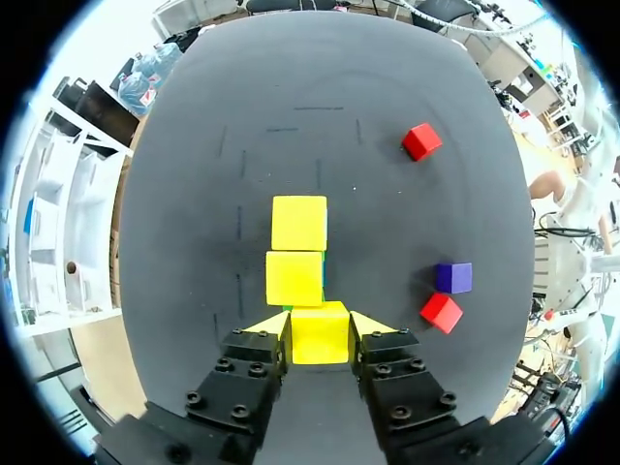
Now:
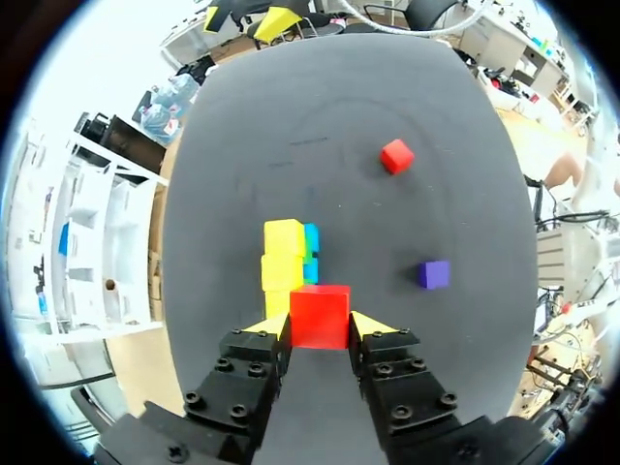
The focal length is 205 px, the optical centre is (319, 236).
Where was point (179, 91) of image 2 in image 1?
[163, 60]
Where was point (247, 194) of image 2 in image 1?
[234, 162]
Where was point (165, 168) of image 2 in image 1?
[135, 138]
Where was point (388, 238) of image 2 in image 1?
[408, 232]
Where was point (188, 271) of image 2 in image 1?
[150, 259]
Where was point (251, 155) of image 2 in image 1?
[243, 116]
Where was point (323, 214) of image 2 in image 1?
[333, 196]
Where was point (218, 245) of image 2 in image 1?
[190, 227]
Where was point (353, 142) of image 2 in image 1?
[370, 118]
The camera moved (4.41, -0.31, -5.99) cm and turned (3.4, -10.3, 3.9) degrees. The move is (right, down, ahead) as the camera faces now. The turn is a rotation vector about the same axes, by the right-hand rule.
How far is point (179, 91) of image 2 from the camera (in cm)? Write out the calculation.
Same point in image 1: (163, 60)
Lens distortion: too large to triangulate
Depth ≈ 104.3 cm
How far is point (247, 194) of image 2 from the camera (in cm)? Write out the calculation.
Same point in image 1: (234, 162)
Lens distortion: too large to triangulate
Depth ≈ 28.8 cm
